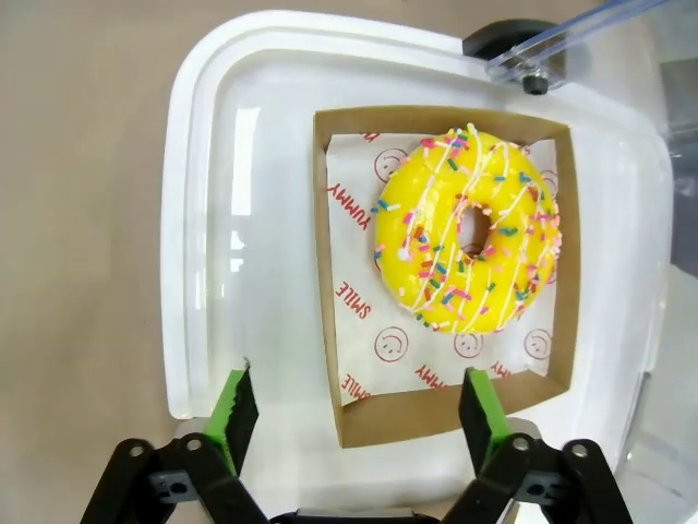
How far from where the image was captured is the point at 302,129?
6.57 inches

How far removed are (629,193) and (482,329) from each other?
159 mm

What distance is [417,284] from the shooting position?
0.159 metres

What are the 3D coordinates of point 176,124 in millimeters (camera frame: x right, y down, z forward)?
(-69, -58, 141)

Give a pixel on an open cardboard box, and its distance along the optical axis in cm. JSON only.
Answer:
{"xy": [322, 274], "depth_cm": 16.9}

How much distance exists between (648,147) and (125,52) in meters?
0.320

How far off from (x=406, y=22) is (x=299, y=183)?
10.8cm

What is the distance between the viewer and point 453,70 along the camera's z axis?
16.3cm

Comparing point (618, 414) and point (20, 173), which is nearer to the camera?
point (20, 173)

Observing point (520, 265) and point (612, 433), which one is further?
point (612, 433)

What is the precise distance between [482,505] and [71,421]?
0.206m

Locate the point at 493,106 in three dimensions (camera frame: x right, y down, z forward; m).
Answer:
(0.074, -0.084, 0.182)

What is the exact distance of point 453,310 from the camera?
16.3 centimetres

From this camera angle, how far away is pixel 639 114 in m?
0.198

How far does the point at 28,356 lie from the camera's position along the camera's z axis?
0.158 m

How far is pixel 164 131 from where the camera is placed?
163 mm

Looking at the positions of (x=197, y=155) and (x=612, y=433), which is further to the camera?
(x=612, y=433)

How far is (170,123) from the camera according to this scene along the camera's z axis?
0.460ft
